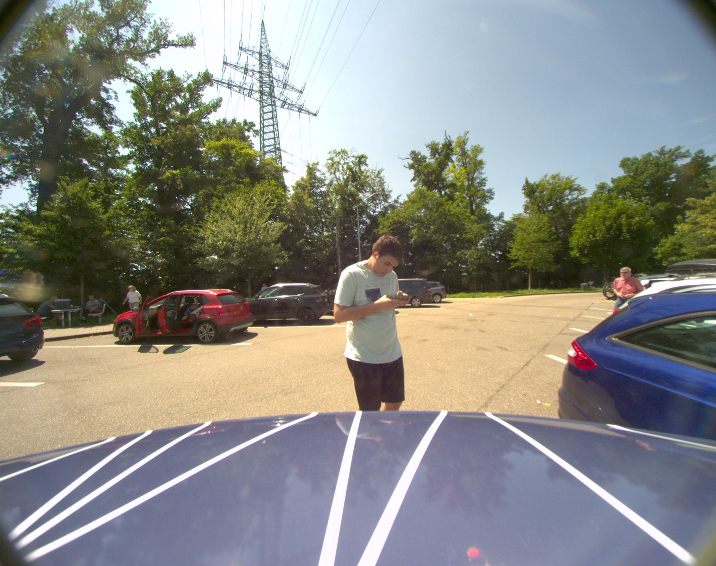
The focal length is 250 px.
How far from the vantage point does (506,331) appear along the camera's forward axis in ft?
25.7

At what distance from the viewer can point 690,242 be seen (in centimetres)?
1462

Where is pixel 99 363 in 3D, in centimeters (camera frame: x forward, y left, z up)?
(589, 609, -181)

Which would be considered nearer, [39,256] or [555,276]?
[39,256]

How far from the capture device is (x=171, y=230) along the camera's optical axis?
66.1ft

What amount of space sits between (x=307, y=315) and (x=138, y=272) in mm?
16693

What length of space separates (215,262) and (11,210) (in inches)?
649

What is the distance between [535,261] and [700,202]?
13362 millimetres

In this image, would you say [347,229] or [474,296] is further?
[347,229]

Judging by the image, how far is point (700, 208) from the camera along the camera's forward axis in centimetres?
1424

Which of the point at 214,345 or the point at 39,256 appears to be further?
the point at 39,256

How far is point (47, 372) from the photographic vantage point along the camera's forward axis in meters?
5.29

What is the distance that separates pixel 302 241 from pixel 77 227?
1347 cm

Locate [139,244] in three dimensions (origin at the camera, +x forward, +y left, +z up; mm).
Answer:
(20633, 18010, 3398)

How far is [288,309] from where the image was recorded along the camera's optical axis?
9.48 metres

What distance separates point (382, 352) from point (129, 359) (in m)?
7.31

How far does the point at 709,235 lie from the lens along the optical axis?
13360mm

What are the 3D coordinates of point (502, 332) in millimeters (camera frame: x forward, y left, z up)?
(7770, -4422, -1445)

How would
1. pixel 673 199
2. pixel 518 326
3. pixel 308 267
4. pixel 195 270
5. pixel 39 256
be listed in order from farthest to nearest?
1. pixel 673 199
2. pixel 308 267
3. pixel 195 270
4. pixel 39 256
5. pixel 518 326

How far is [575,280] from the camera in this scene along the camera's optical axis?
38.8 metres

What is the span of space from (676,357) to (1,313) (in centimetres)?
1040

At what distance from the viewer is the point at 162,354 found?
6406mm

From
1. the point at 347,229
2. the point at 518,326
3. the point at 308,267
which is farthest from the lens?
the point at 347,229
